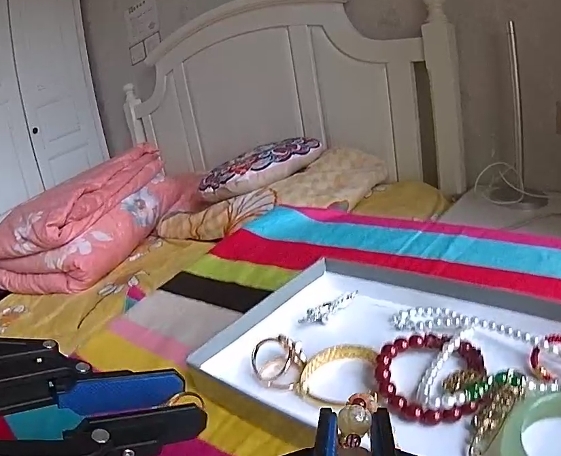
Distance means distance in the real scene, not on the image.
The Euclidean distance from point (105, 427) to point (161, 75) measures 182.7 centimeters.
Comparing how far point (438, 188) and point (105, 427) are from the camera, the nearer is point (105, 427).
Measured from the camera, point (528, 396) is 19.4 centimeters away.
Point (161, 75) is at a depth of 172.9 centimeters.
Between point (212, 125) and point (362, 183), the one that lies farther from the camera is point (212, 125).
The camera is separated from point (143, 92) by 193.5 centimeters.
